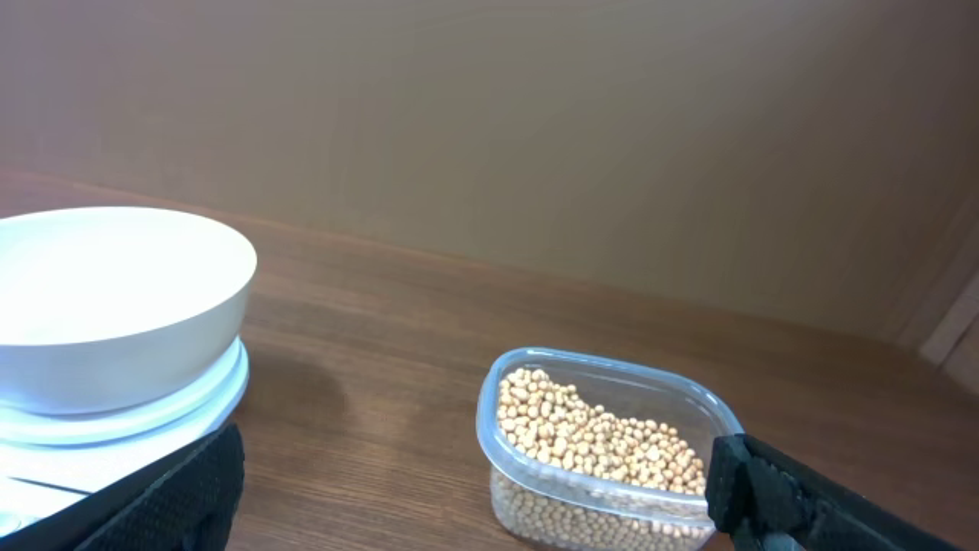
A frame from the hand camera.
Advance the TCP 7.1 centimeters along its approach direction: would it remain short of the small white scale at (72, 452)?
Yes.

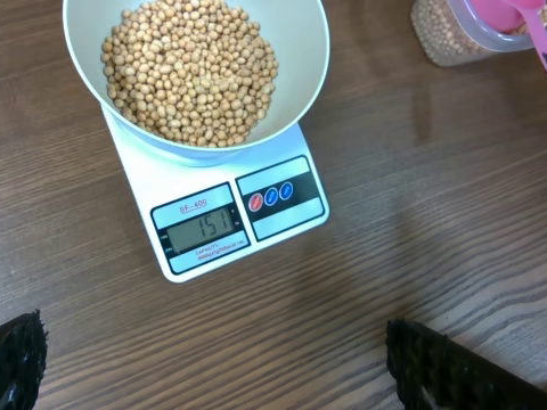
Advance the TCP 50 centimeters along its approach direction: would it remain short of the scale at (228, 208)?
No.

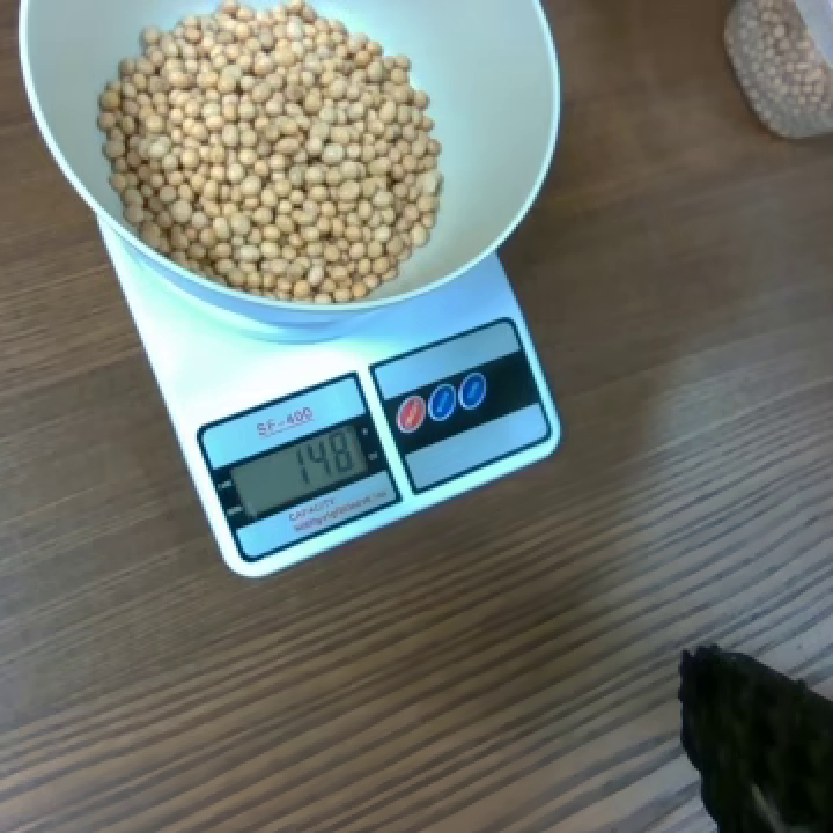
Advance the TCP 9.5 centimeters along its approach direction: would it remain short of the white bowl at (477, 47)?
Yes.

